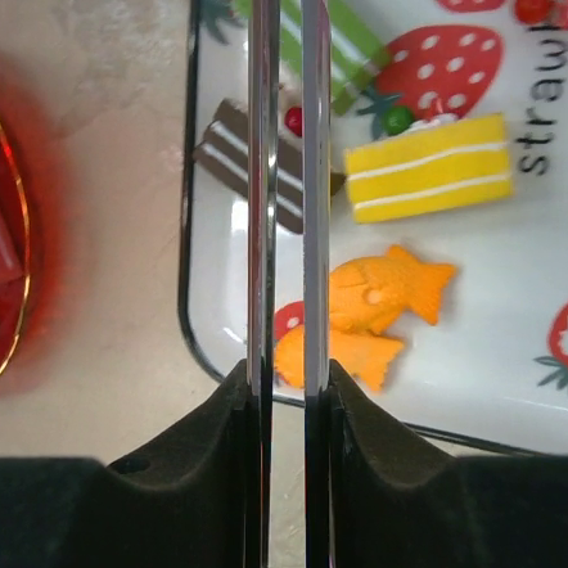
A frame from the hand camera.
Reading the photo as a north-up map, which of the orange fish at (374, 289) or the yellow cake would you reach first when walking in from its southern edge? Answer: the orange fish
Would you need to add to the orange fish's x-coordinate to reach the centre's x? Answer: no
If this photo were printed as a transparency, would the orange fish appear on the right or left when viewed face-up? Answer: right
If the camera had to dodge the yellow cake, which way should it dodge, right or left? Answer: left
